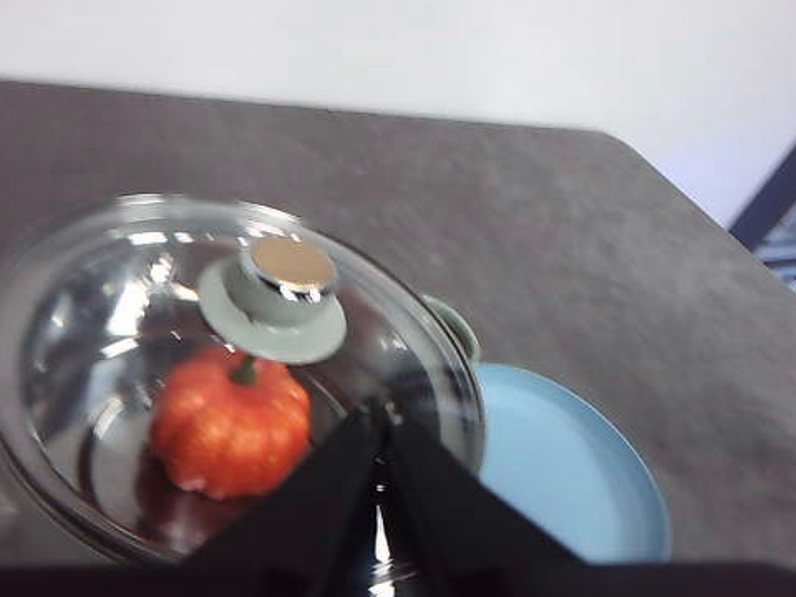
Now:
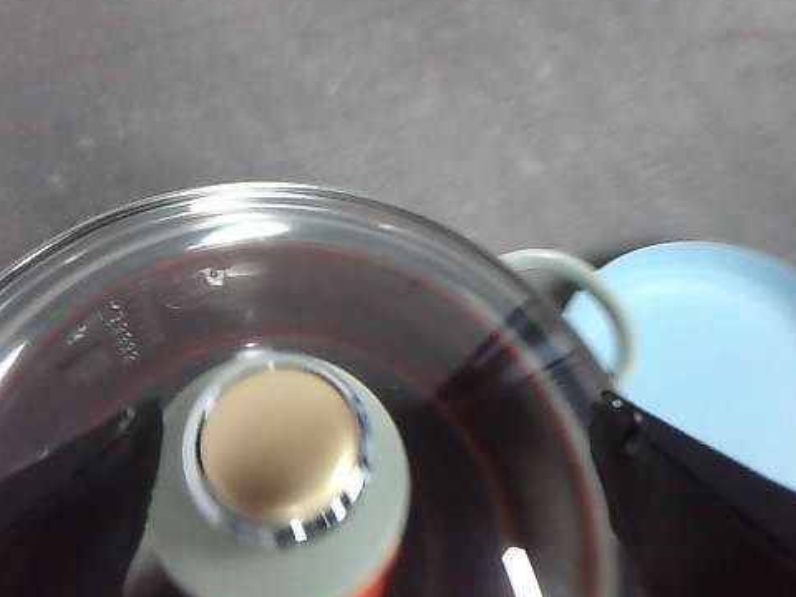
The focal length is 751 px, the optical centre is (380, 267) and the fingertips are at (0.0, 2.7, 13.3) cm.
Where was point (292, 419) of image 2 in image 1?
[295, 256]
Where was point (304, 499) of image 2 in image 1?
[295, 284]
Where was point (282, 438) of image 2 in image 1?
[289, 260]
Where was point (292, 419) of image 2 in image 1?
[295, 256]
